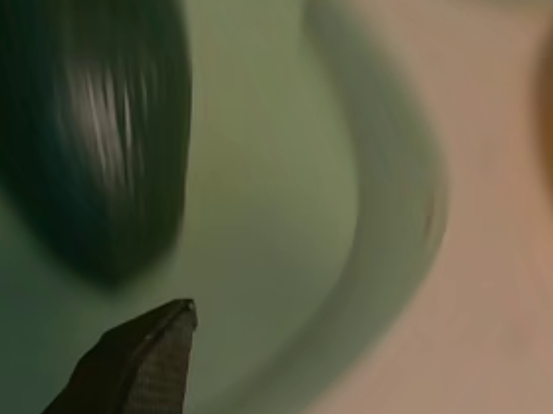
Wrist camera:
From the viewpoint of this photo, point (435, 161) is 26 centimetres away.
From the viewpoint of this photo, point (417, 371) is 22 centimetres away.
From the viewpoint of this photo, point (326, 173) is 24 centimetres away.
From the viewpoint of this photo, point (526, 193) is 26 centimetres away.
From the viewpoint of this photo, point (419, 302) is 23 centimetres away.
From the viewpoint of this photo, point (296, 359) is 21 centimetres away.
